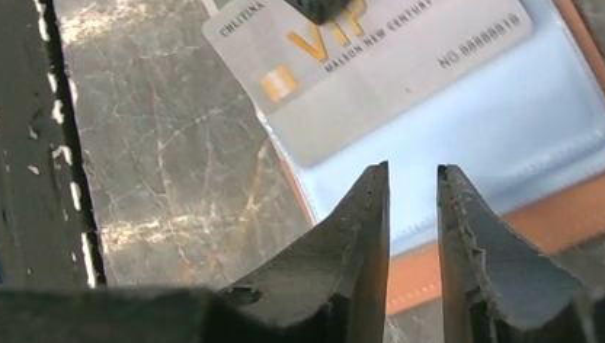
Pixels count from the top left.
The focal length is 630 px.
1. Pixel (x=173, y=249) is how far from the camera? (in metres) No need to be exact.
In camera coordinates, pixel (x=173, y=249) has a depth of 0.25 metres.
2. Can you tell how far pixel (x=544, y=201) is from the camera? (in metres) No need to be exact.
Pixel (x=544, y=201) sits 0.16 metres from the camera.
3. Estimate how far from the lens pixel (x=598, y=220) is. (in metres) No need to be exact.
Measured from the camera, pixel (x=598, y=220) is 0.16 metres away.
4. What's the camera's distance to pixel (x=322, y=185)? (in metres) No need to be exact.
From where the picture was taken, pixel (x=322, y=185) is about 0.20 metres away.
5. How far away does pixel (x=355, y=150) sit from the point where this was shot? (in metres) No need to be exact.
Pixel (x=355, y=150) appears at a camera distance of 0.19 metres.
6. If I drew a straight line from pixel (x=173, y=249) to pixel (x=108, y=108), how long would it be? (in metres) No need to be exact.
Straight-line distance, pixel (x=173, y=249) to pixel (x=108, y=108): 0.06 metres.
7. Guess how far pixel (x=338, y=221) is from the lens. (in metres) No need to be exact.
Pixel (x=338, y=221) sits 0.11 metres from the camera.
